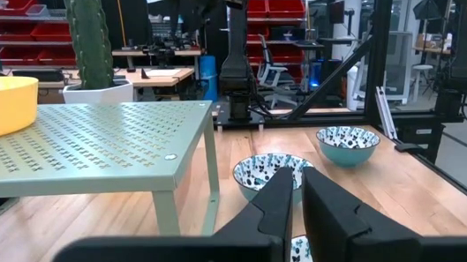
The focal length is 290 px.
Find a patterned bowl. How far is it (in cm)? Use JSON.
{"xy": [351, 153], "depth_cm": 49.5}
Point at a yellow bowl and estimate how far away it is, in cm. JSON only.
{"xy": [11, 90], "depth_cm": 27.4}
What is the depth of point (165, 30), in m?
4.611
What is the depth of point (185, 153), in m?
0.237
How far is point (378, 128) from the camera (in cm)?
77.1
